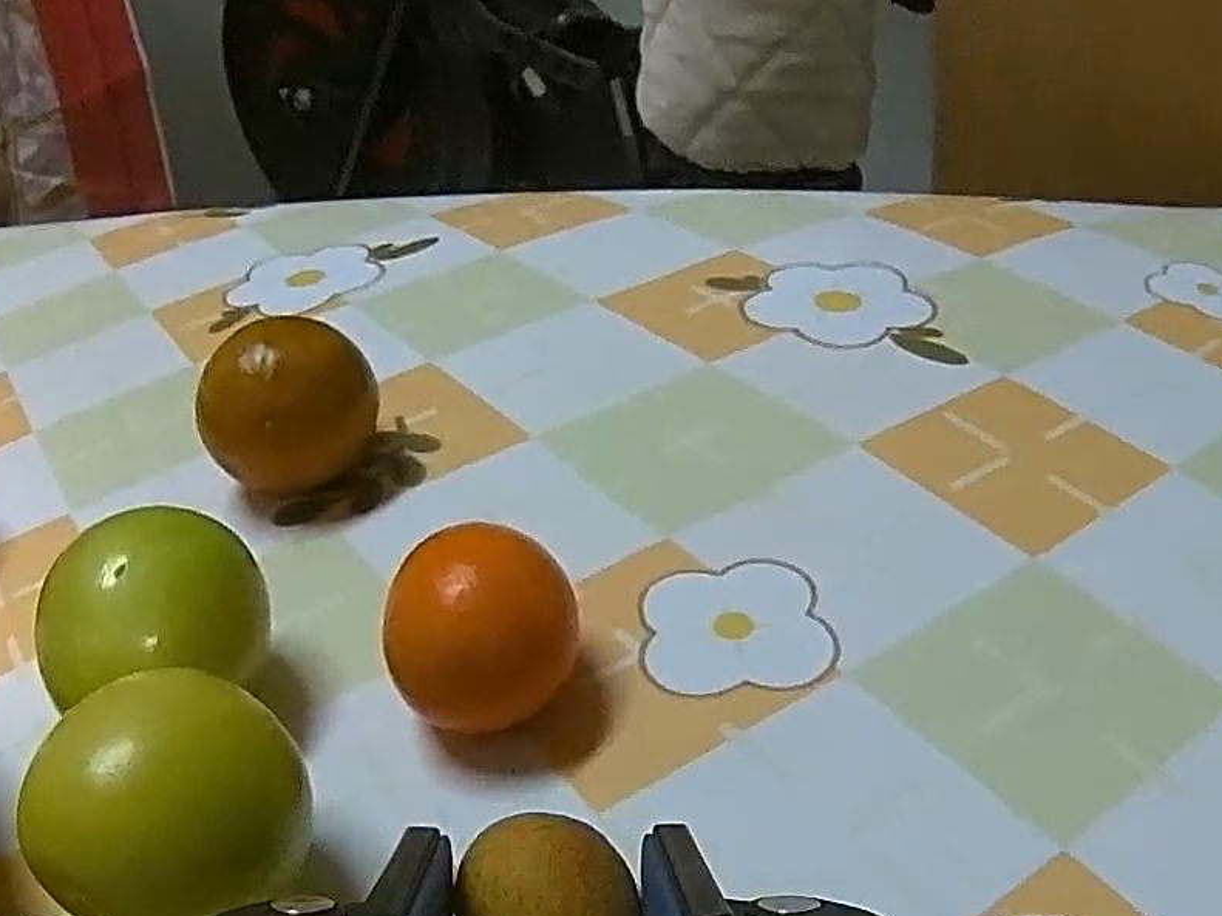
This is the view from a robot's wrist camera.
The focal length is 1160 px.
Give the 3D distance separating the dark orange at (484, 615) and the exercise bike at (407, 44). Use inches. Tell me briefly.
Somewhere around 44.0in.
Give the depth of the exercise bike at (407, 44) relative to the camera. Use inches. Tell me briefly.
Roughly 44.7in from the viewpoint.
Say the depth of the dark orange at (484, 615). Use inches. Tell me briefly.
Somewhere near 7.7in.
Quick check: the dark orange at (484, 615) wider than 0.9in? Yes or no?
Yes.
